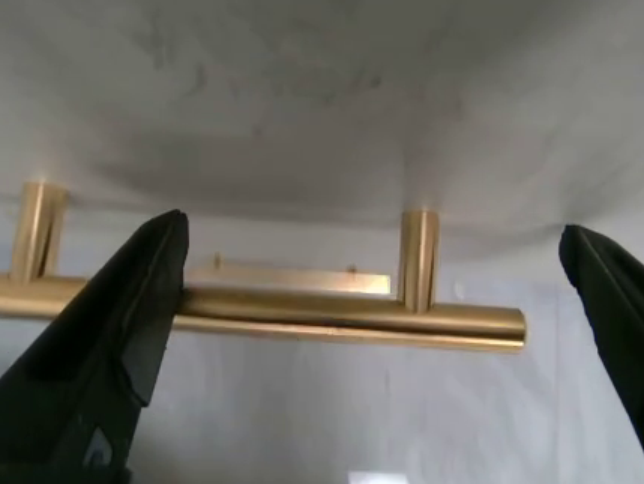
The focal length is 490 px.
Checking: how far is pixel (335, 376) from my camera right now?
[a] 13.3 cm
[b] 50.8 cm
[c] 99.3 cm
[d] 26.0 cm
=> [b] 50.8 cm
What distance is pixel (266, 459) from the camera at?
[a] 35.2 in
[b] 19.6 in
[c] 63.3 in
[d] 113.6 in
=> [b] 19.6 in
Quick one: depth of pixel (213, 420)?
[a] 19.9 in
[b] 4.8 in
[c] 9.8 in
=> [a] 19.9 in
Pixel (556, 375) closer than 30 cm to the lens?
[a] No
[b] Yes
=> [a] No
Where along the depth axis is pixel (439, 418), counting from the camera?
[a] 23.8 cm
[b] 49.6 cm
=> [b] 49.6 cm
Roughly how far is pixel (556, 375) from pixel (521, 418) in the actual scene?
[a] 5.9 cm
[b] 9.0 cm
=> [a] 5.9 cm
